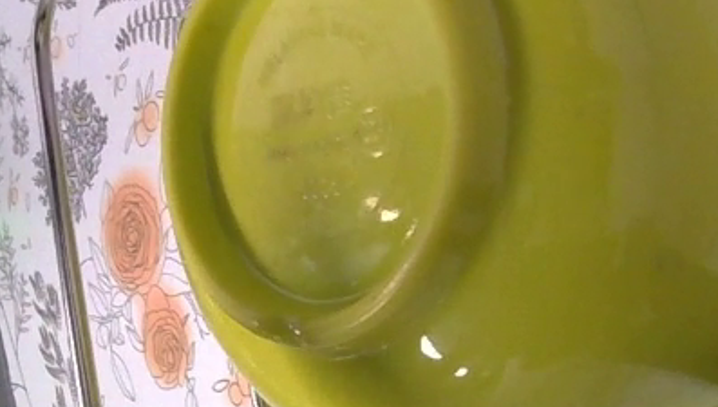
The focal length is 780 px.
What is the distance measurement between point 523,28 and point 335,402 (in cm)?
5.4

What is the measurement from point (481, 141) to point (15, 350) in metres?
0.317

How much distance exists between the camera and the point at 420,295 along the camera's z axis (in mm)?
91

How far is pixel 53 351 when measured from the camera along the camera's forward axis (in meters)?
0.321

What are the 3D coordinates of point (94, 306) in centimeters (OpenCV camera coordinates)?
(-10.0, 3.8, 29.8)

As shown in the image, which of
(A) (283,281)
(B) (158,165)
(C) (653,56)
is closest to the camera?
(C) (653,56)

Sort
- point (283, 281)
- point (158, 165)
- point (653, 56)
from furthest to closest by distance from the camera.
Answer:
point (158, 165)
point (283, 281)
point (653, 56)

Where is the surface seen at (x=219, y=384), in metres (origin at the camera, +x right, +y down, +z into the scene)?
(-0.043, 0.055, 0.246)

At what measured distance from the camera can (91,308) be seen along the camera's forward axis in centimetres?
29.9

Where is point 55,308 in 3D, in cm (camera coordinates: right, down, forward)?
(-12.4, 4.2, 32.0)

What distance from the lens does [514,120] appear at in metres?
0.086

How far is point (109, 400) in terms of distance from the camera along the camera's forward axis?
292 millimetres

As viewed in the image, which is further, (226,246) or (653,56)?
(226,246)

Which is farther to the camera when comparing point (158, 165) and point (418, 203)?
point (158, 165)

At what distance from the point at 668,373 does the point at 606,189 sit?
2.6 cm

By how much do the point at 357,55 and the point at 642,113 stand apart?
0.117ft

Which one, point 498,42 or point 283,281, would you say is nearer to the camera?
point 498,42

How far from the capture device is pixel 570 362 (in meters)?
0.092

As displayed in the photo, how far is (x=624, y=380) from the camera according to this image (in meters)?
0.094

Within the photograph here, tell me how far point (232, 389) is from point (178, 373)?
1.15 inches

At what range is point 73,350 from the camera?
310mm

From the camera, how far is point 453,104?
3.37 inches

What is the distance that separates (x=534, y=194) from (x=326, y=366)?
0.121ft
